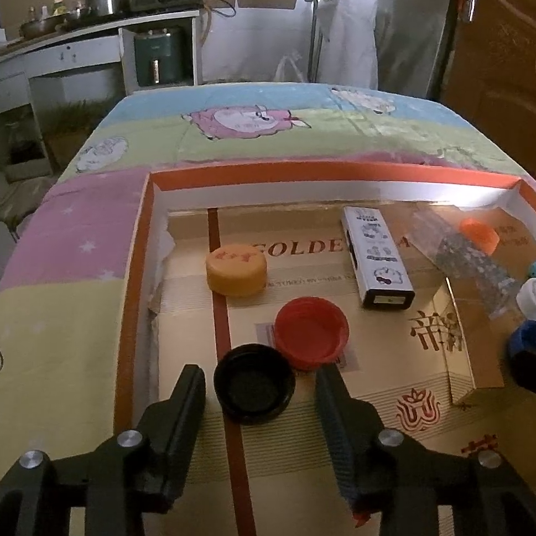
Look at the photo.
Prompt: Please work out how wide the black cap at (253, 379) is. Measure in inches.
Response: About 1.2 inches

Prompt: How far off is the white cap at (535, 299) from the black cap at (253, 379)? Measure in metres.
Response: About 0.167 metres

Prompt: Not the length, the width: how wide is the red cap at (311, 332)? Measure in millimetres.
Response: About 30 millimetres

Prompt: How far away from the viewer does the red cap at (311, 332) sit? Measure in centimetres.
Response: About 13.8 centimetres

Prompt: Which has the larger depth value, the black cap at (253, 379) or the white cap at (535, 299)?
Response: The white cap

